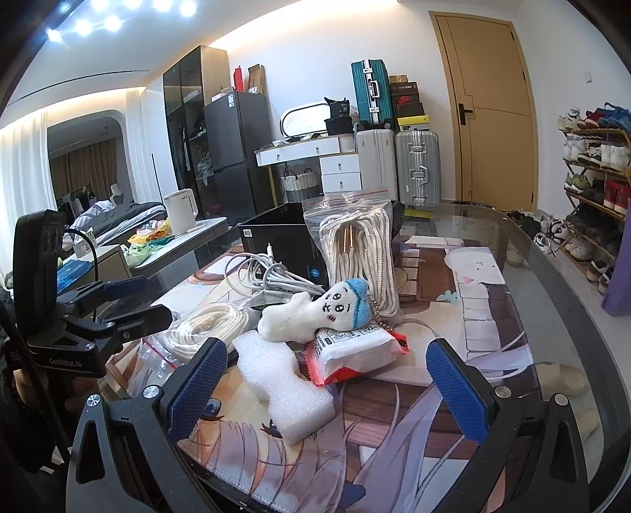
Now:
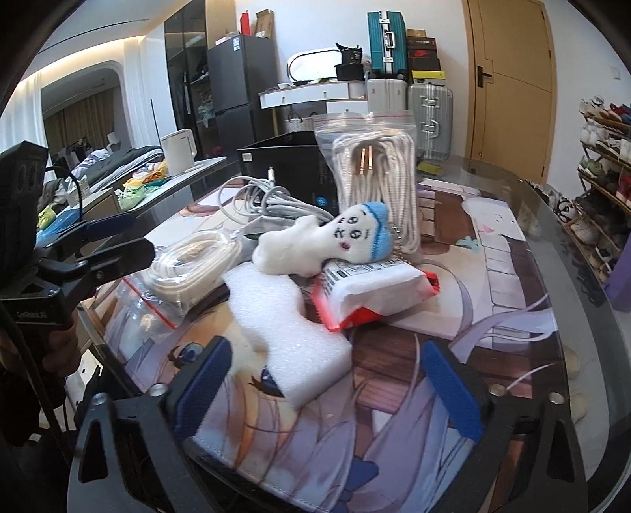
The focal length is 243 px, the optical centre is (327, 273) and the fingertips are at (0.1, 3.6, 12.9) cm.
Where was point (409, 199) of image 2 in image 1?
[386, 270]
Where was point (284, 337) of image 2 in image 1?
[282, 391]
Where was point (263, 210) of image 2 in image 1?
[264, 284]
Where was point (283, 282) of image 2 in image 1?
[282, 348]
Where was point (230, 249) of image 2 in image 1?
[239, 321]
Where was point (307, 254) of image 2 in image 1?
[302, 325]
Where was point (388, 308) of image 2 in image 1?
[366, 367]
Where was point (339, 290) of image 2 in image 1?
[324, 355]
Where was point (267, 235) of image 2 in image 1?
[269, 309]
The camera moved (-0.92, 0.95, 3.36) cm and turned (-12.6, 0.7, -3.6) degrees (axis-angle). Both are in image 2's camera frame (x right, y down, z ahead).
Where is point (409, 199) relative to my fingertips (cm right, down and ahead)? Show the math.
Match in image 1: (386, 270)
Lens distortion: too large to triangulate
Estimated depth ≈ 15.5 cm
Right of the camera ≈ 5.7 cm
Down from the camera ≈ -5.1 cm
From the fingertips = (right, down, depth) - fingertips = (5.7, -5.1, 15.5) - (0.1, 3.6, 12.9) = (5.6, -8.7, 2.6) cm
If I closed now, would that point be between the fingertips? no
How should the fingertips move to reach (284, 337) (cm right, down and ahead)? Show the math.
Match in image 1: (282, 391)
Lens distortion: too large to triangulate
Estimated depth ≈ 10.8 cm
Right of the camera = (x - centre x) × depth / focal length = (284 - 327) × 10.8 / 243 = -1.9 cm
Down from the camera = (y - centre y) × depth / focal length = (337 - 273) × 10.8 / 243 = 2.8 cm
From the fingertips = (right, down, depth) - fingertips = (-1.9, 2.8, 10.8) - (0.1, 3.6, 12.9) = (-2.0, -0.8, -2.1) cm
If I closed now, would that point be between the fingertips? maybe
